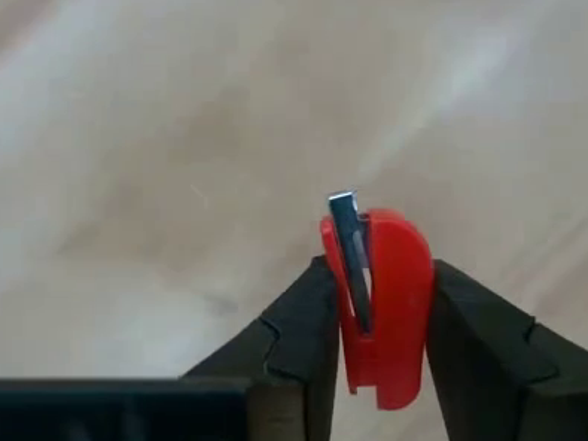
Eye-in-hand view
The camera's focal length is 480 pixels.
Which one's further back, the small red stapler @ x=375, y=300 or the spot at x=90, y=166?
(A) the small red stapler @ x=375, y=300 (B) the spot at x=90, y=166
(B)

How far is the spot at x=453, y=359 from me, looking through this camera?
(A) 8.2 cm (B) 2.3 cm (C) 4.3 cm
(A)

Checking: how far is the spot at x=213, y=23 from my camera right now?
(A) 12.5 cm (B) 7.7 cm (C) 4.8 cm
(A)

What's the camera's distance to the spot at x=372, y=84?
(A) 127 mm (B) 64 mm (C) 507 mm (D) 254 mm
(A)

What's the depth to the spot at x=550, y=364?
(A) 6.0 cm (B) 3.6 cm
(A)

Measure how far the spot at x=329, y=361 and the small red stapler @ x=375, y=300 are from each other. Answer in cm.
1.8 cm

